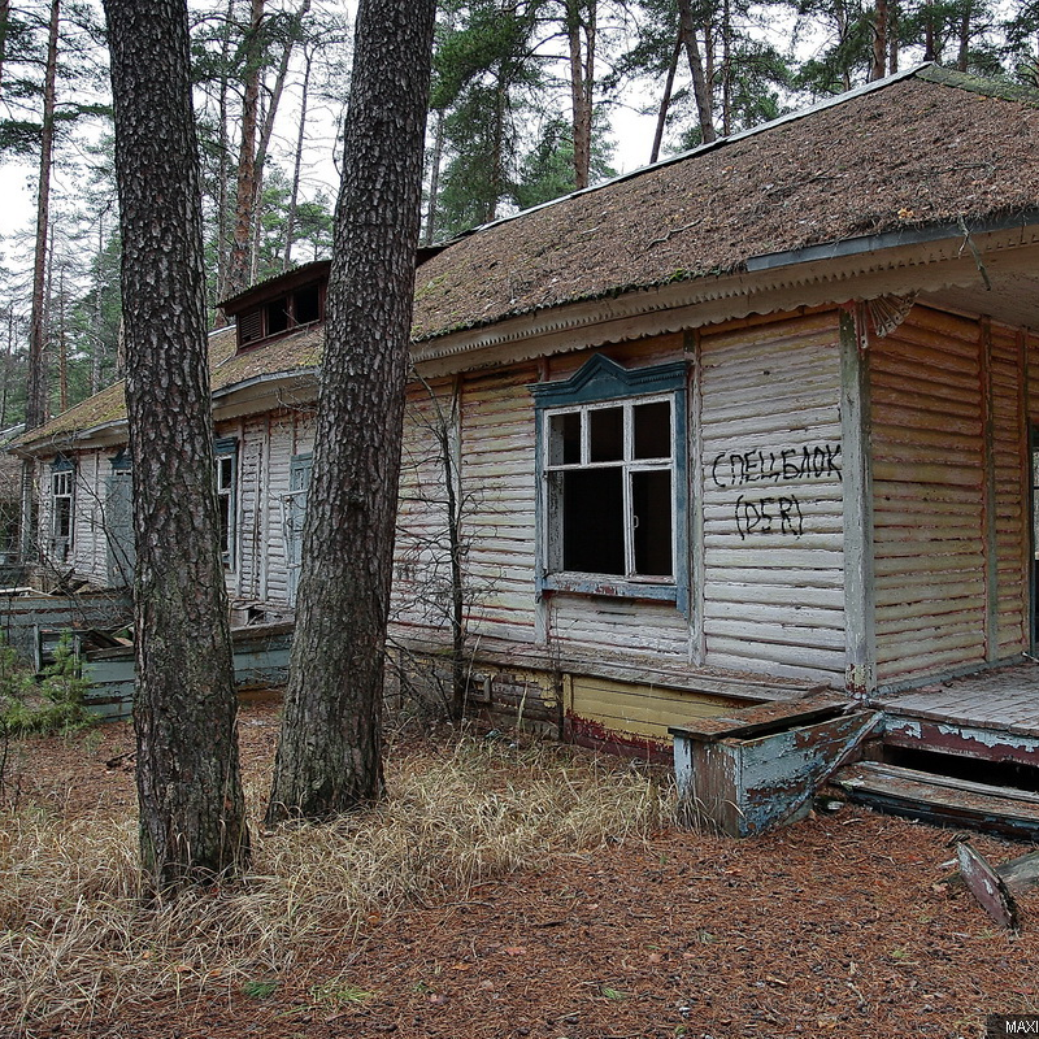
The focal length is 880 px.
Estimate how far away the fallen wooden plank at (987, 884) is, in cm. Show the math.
Opposite edges: (957, 843), (1015, 928)
Physical size ≈ 43.3 cm
Apparent size = √((1015 - 957)² + (928 - 843)²) = 103 px
Depth = focal length · physical size / apparent size = 880 · 43.3 / 103 = 369.9 cm
